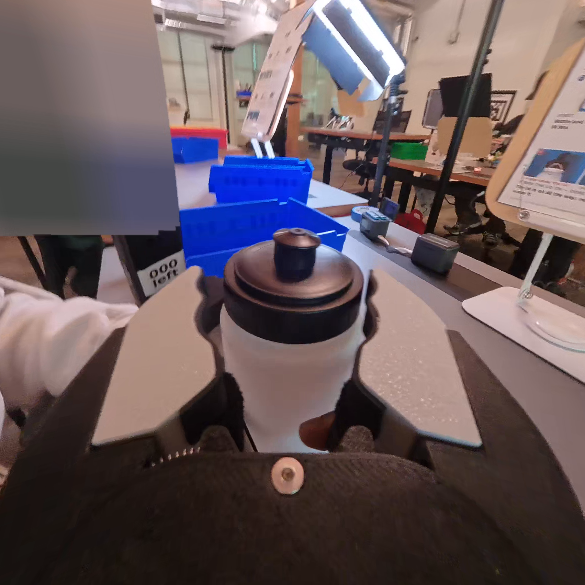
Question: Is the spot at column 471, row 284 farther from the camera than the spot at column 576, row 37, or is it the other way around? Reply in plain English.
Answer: Ranking the spot at column 471, row 284 and the spot at column 576, row 37 by depth, the farther comes out as the spot at column 576, row 37.

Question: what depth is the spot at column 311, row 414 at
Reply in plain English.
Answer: From the lens, the spot at column 311, row 414 is about 0.4 feet away.

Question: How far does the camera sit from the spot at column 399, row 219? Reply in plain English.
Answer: The spot at column 399, row 219 is at a depth of 7.5 feet.

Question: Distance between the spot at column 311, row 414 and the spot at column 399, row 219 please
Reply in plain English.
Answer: Straight-line distance, the spot at column 311, row 414 to the spot at column 399, row 219: 7.9 feet.

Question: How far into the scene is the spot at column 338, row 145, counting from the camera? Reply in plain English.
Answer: The distance between the lens and the spot at column 338, row 145 is 8.7 feet.

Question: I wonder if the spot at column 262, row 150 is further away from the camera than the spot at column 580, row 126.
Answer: yes

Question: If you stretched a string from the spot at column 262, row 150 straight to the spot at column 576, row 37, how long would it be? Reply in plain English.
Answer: distance from the spot at column 262, row 150 to the spot at column 576, row 37 is roughly 16.2 feet

